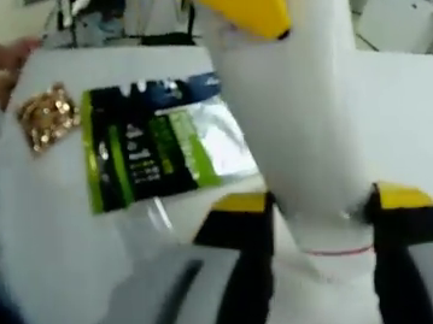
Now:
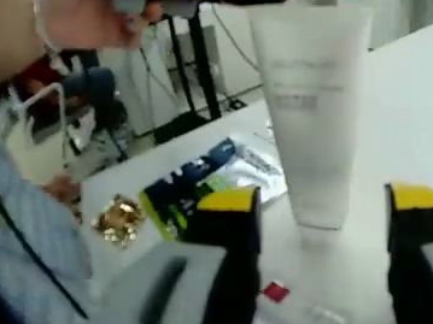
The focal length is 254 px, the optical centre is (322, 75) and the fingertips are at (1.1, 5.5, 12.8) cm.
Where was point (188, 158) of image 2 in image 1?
[160, 74]
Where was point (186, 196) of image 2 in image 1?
[136, 123]
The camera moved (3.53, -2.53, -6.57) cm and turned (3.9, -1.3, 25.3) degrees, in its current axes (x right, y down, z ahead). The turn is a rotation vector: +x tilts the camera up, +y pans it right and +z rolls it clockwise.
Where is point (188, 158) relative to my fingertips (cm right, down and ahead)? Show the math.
Match in image 1: (160, 74)
Lens distortion: too large to triangulate
Estimated depth ≈ 28.4 cm
Right of the camera ≈ -17.4 cm
Down from the camera ≈ 10.8 cm
Offset = (right, down, depth) - fingertips = (-17.4, 10.8, 28.4) - (1.1, 5.5, 12.8) = (-18.5, 5.3, 15.6) cm
Between the fingers? no
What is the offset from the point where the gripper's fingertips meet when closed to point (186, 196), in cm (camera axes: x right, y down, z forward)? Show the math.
Match in image 1: (136, 123)
Lens distortion: too large to triangulate
Estimated depth ≈ 22.2 cm
Right of the camera ≈ -14.7 cm
Down from the camera ≈ 13.1 cm
Offset = (right, down, depth) - fingertips = (-14.7, 13.1, 22.2) - (1.1, 5.5, 12.8) = (-15.8, 7.6, 9.4) cm
Between the fingers? no
